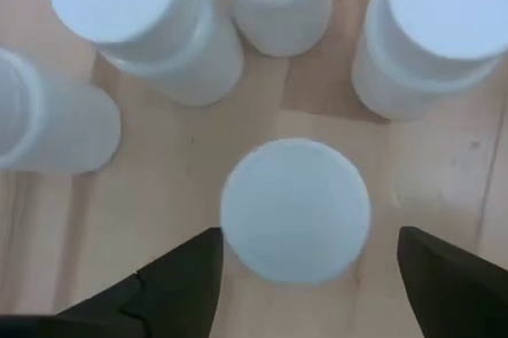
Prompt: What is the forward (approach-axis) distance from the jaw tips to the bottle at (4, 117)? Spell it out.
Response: one centimetre

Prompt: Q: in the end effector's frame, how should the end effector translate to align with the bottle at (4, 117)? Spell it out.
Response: left by nine centimetres, then up by three centimetres

